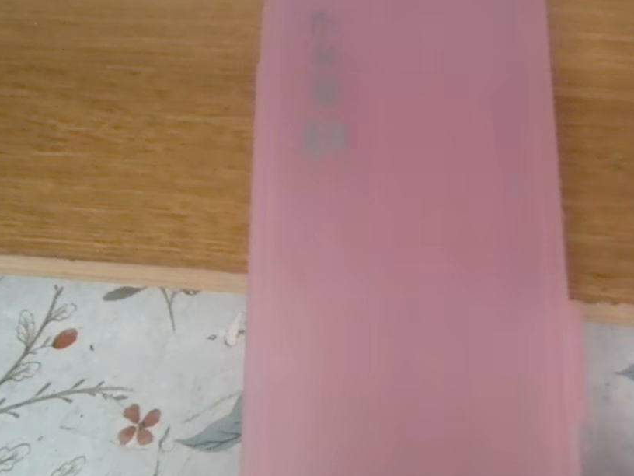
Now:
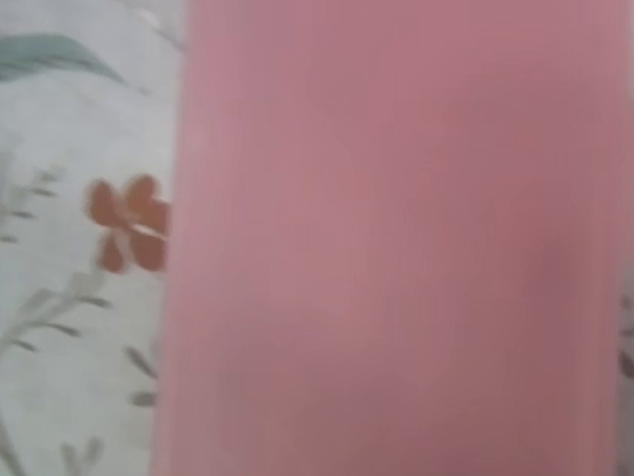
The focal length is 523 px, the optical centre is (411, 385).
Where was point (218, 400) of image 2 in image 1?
out of view
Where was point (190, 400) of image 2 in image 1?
out of view
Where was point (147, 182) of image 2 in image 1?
out of view
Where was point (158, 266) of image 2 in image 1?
out of view
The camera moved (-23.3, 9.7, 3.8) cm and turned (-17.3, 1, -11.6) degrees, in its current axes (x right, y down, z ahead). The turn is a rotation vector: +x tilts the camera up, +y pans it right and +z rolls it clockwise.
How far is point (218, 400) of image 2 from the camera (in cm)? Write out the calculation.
Match in image 1: out of view, so can't triangulate
Estimated depth ≈ 9.9 cm
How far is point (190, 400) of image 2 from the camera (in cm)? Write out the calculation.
Match in image 1: out of view, so can't triangulate
Estimated depth ≈ 10.0 cm
